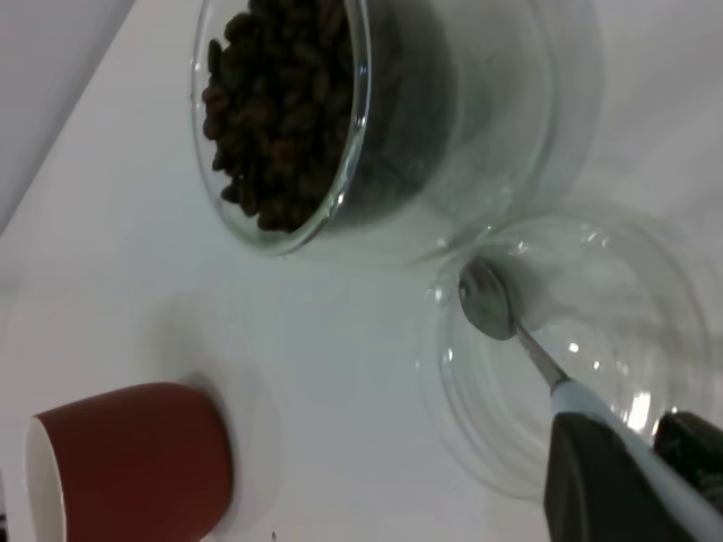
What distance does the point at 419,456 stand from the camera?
0.845ft

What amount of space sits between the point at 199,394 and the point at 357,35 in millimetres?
276

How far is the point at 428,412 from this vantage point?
0.827 feet

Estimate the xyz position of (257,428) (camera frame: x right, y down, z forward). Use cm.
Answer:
(-5.0, 7.8, 35.1)

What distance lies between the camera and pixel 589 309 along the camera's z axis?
19.7 centimetres

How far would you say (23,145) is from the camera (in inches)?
24.21

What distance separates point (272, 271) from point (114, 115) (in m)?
0.223

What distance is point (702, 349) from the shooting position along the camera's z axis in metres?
0.173

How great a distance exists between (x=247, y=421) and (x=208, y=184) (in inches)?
7.05

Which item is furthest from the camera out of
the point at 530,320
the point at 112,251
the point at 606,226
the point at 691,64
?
the point at 112,251

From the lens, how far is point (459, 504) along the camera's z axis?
24.3 cm

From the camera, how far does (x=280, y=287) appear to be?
32.6cm

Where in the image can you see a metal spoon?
(488, 300)

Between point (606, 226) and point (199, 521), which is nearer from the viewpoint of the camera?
point (606, 226)

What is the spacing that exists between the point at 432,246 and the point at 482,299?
1.22 inches

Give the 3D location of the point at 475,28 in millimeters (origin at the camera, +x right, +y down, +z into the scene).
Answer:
(38, -80, 222)

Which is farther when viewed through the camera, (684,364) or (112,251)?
(112,251)

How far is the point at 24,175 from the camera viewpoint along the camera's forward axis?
66.7 cm
